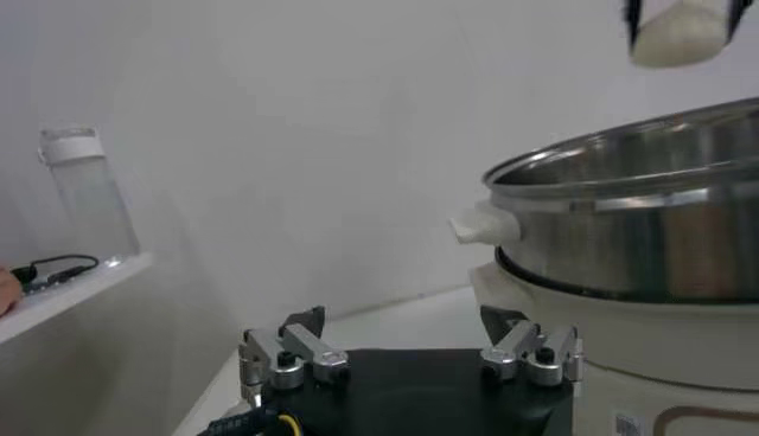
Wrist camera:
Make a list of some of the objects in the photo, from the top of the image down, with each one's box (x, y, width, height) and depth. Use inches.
1. silver metal steamer pot: [454, 98, 305, 204]; 7.8 in
2. white electric cooker: [451, 100, 308, 336]; 8.3 in
3. clear plastic bottle: [39, 128, 101, 133]; 21.7 in
4. white shelf: [0, 254, 153, 90]; 16.1 in
5. black cable: [11, 254, 89, 32]; 21.5 in

